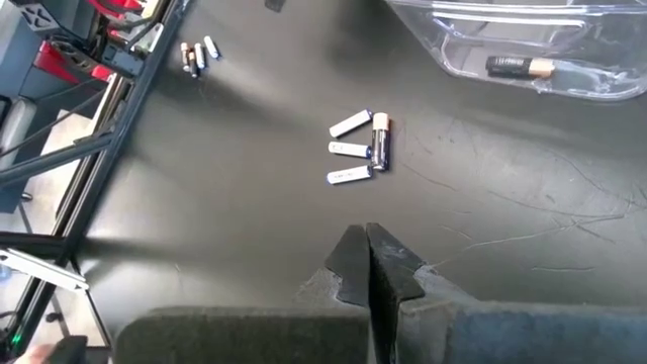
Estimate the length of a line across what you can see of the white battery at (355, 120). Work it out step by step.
Physical size ≈ 4.3 cm
Opposite edges: (331, 133), (371, 113)
Size in pixels = √((371 − 331)² + (133 − 113)²) = 45 px
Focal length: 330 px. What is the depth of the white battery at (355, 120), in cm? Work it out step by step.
Depth = focal length × physical size / size in pixels = 330 × 4.3 / 45 = 31.5 cm
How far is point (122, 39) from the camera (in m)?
0.550
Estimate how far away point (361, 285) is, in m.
0.067
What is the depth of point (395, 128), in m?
0.290
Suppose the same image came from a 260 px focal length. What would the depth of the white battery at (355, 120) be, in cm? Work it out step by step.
Depth = focal length × physical size / size in pixels = 260 × 4.3 / 45 = 24.8 cm
